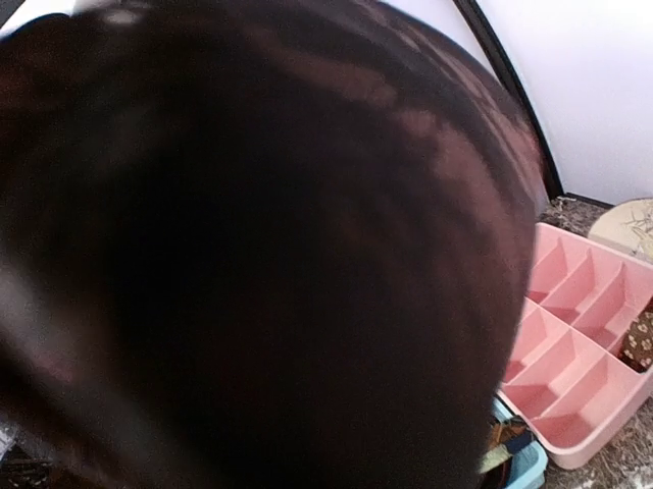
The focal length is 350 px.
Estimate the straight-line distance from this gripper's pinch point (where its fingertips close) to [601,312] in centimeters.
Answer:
42.2

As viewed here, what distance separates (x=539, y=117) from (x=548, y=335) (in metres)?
0.45

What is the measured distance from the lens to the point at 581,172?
0.54 meters

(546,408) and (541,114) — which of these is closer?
(546,408)

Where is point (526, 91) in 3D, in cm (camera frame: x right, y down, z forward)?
(40.9, -30.0, 55.1)

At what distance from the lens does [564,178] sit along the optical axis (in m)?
0.60

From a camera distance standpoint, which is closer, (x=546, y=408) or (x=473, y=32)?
(x=546, y=408)

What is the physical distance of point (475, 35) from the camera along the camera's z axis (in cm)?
53.4

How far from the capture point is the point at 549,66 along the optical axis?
0.45 m

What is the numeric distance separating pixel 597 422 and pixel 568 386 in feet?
0.20

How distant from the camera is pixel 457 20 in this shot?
52.6 centimetres

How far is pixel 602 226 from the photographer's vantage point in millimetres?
433

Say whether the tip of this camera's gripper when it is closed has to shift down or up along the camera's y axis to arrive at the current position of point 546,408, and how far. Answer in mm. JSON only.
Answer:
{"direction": "down", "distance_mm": 139}

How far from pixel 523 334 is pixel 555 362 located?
55 millimetres

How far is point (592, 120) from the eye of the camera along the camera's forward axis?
43.5 cm

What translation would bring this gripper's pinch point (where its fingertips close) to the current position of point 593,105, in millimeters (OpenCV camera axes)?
(450, -280, 321)

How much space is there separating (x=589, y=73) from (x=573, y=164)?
213 mm

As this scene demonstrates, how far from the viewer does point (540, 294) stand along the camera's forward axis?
0.41 metres

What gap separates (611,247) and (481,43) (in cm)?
43.2

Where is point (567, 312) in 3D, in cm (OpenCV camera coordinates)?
(33.0, 8.8, 37.3)

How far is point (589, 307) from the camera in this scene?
31.7cm

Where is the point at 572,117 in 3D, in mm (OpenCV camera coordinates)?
(457, -228, 479)

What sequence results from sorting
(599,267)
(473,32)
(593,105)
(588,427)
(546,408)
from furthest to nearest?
(473,32) → (593,105) → (599,267) → (546,408) → (588,427)

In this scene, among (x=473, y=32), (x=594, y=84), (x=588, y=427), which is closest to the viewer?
(x=588, y=427)

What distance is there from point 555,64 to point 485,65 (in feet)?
0.50

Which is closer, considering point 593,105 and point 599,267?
point 599,267
